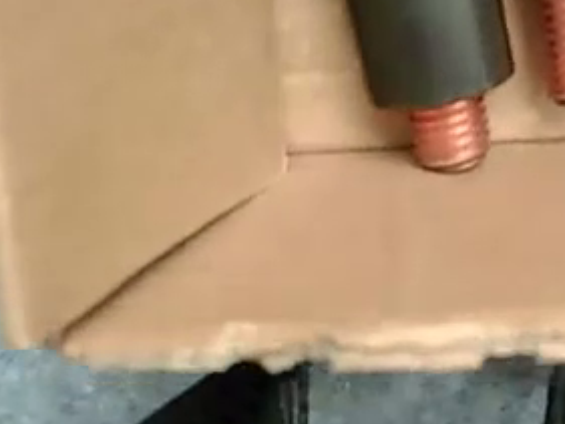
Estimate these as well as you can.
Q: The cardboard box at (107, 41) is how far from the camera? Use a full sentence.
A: Along the camera's viewing axis, the cardboard box at (107, 41) is 2.8 inches out.
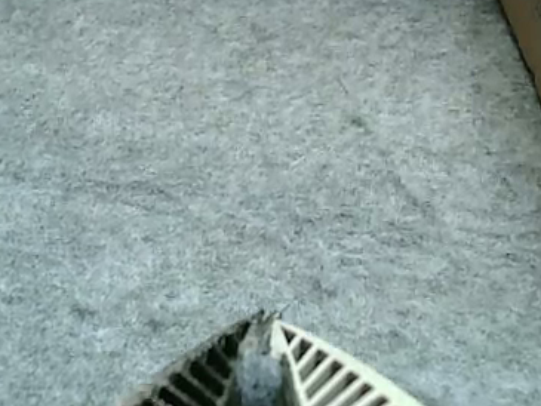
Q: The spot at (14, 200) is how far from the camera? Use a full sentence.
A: Along the camera's viewing axis, the spot at (14, 200) is 9.5 inches out.
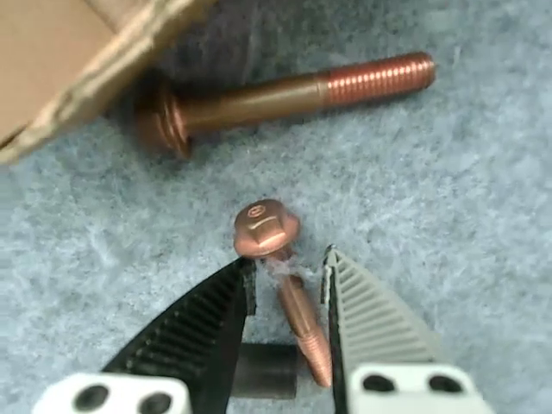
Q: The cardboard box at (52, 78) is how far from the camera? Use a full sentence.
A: Along the camera's viewing axis, the cardboard box at (52, 78) is 3.2 inches out.
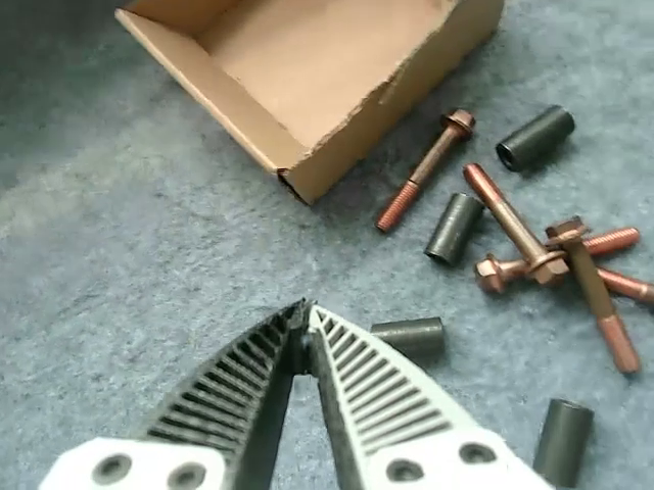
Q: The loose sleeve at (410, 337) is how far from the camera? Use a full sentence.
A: Along the camera's viewing axis, the loose sleeve at (410, 337) is 8.5 inches out.
